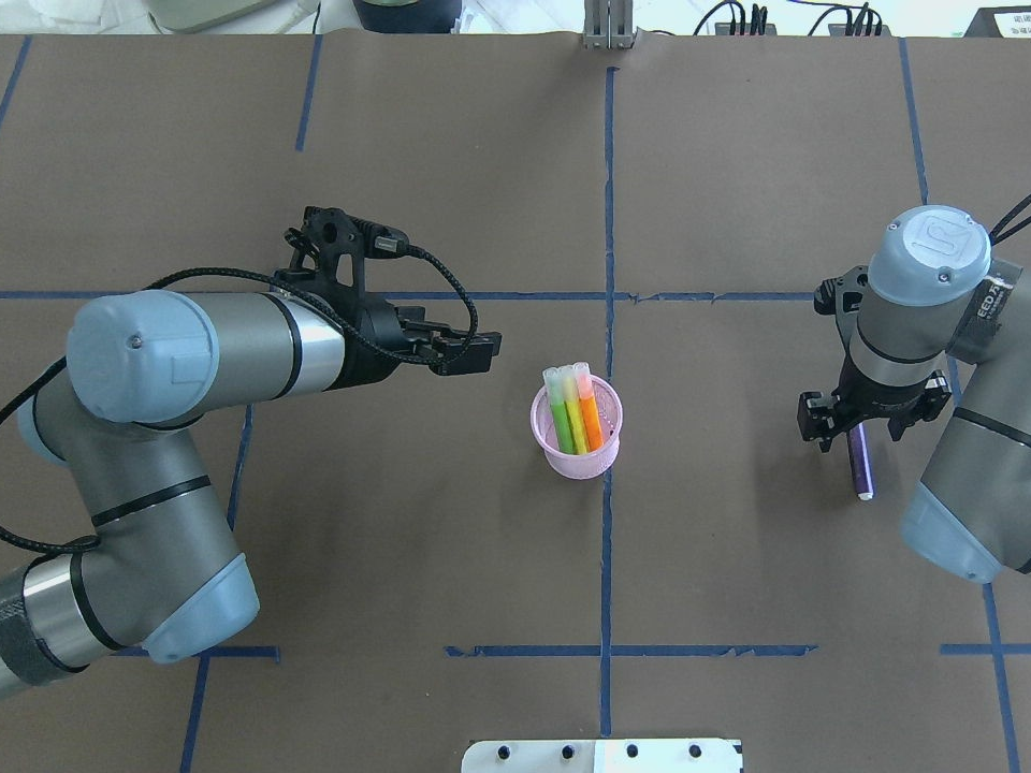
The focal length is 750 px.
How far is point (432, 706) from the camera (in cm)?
73.7
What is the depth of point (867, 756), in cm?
72.7
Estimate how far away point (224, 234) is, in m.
0.928
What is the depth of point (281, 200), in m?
0.941
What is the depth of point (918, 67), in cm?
102.6
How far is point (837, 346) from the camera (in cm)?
88.1
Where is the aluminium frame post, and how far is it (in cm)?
(607, 24), 99.4 cm
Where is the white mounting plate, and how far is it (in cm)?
(482, 755), 71.0 cm
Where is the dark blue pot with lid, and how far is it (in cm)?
(377, 15), 111.1 cm
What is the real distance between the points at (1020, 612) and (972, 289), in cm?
41.9
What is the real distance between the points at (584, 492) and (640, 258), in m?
0.296
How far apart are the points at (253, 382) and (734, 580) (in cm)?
50.8
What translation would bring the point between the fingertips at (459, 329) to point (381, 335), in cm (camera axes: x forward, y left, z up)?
-14.2, 2.7, -1.6
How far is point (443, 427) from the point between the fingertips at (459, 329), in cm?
16.4
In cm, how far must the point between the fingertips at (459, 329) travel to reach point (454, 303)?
17.7
